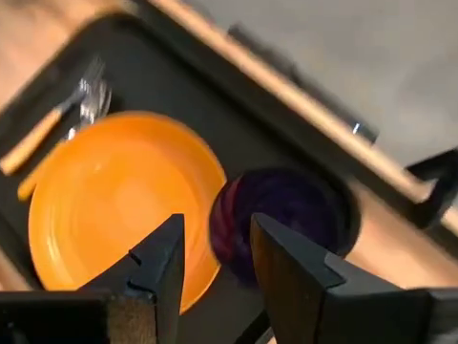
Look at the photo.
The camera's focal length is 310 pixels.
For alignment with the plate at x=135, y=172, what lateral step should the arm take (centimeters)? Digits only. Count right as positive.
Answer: -8.5
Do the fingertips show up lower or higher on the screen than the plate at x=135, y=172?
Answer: lower
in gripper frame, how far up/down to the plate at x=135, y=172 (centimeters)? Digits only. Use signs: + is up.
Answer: -8.7
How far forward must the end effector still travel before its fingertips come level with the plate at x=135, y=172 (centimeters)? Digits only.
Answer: 28.5
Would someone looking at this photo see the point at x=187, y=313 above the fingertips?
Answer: no
